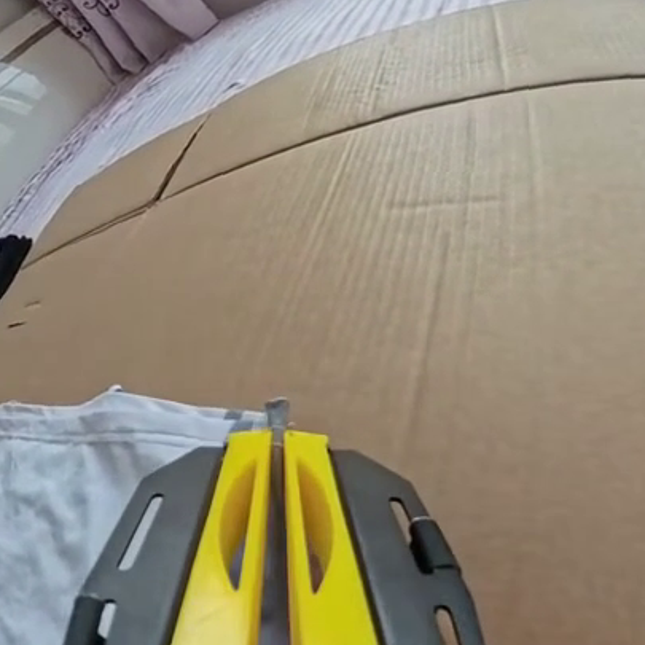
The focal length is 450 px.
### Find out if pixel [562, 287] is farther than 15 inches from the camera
No.

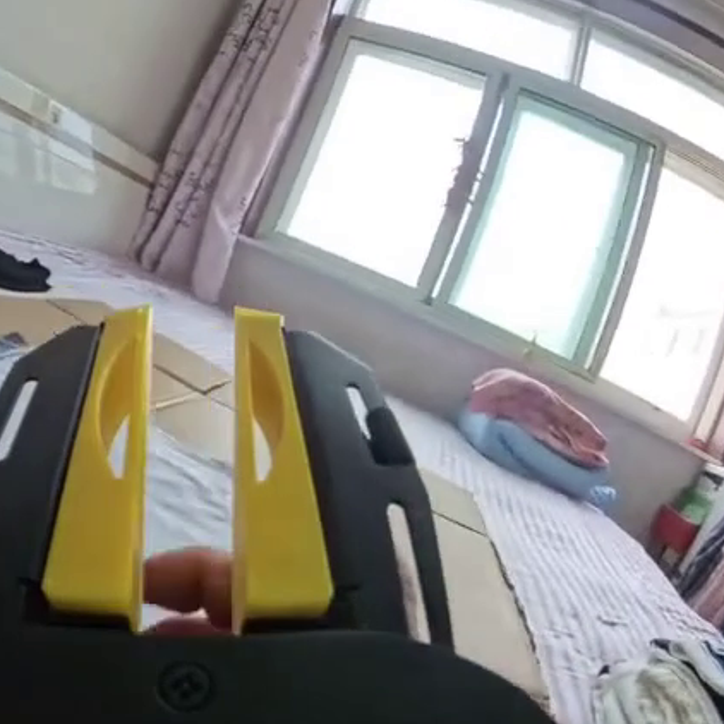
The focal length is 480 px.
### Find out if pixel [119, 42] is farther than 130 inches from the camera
No.

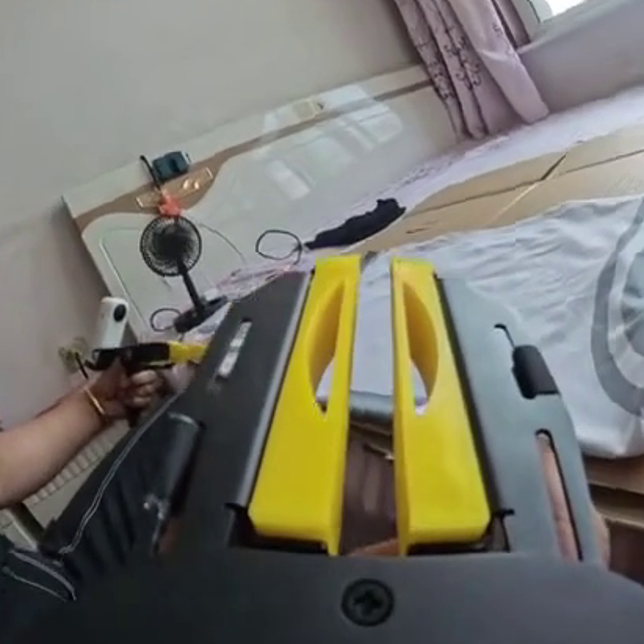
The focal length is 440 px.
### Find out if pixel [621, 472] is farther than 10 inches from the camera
No.

